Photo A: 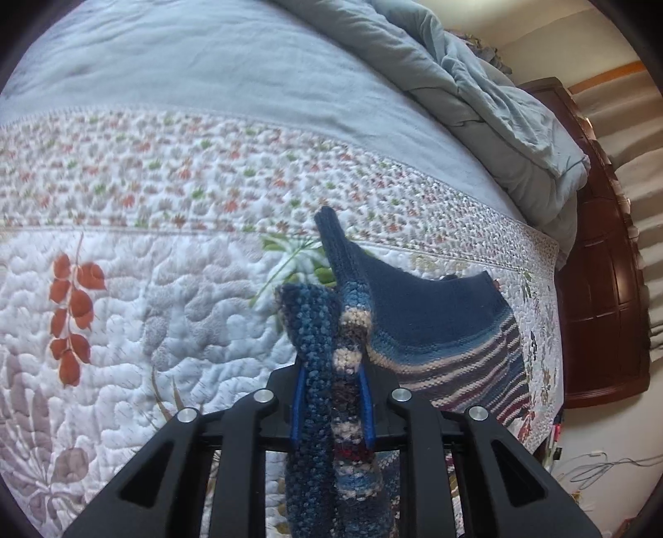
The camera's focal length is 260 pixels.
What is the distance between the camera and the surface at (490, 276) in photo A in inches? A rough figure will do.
17 inches.

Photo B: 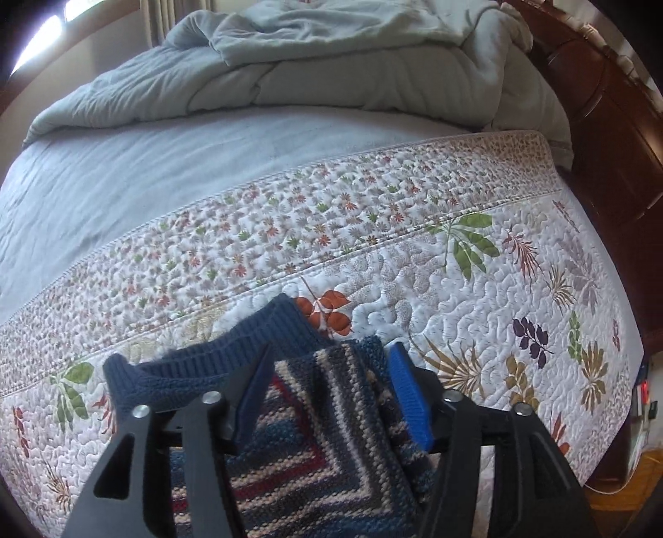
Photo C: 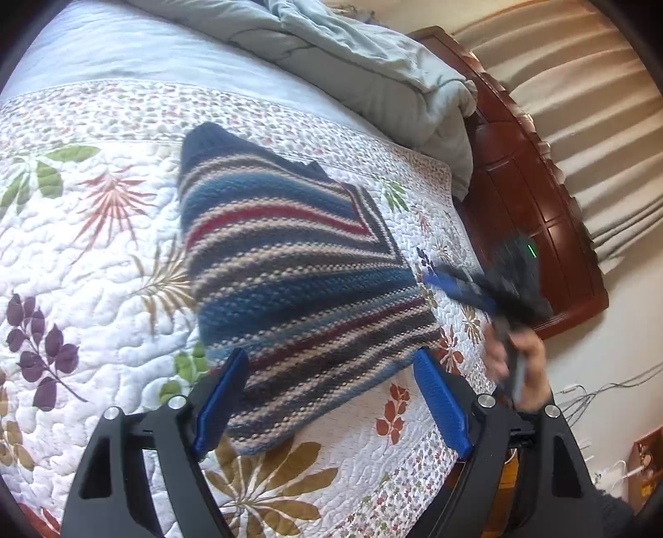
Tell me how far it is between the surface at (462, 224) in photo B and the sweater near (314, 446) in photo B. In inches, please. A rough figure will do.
13 inches.

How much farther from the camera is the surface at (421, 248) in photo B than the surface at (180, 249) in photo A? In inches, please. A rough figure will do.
5 inches.

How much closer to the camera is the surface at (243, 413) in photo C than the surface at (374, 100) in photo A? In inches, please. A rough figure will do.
11 inches.

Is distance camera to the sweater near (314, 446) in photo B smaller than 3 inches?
No.

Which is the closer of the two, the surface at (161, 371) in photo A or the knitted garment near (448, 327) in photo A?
The surface at (161, 371) in photo A.

